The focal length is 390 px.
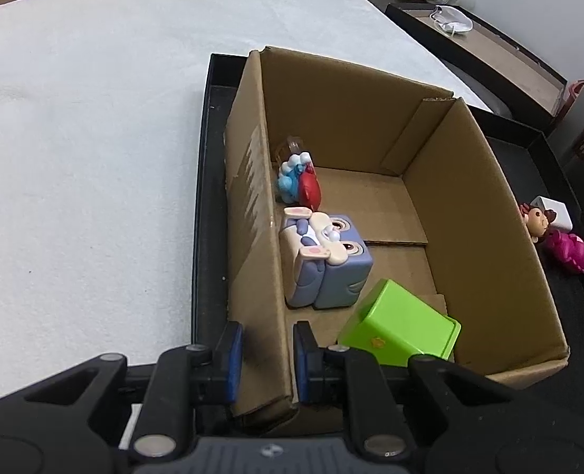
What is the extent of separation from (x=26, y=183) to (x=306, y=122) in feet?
0.671

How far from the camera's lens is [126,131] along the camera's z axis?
0.283 m

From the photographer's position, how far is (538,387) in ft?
0.851

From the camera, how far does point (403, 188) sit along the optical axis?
1.026 feet

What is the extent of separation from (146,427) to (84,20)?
0.468m

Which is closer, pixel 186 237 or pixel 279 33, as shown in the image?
pixel 186 237

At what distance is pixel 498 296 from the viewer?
212 millimetres

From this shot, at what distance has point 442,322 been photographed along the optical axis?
191 mm

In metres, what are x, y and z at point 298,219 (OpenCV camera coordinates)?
(0.004, -0.010, 0.220)

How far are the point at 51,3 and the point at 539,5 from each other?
1.013 meters

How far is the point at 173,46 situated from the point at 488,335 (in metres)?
0.387

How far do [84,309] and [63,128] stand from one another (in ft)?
0.526

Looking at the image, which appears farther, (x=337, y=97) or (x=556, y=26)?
(x=556, y=26)

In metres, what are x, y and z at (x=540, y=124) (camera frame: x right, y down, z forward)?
(0.401, -0.179, 0.522)

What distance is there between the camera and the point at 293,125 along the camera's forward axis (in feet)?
0.861

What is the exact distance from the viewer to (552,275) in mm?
334

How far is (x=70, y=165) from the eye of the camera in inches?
9.86

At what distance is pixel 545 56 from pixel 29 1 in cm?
105.9

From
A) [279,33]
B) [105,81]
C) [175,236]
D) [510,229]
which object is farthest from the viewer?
[279,33]

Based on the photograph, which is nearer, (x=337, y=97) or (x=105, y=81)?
(x=337, y=97)

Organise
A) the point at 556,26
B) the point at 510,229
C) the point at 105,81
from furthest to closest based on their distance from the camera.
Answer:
the point at 556,26
the point at 105,81
the point at 510,229

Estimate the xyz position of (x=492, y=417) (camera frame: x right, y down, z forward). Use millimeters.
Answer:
(38, 34, 61)

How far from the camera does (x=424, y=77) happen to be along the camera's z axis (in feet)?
1.537
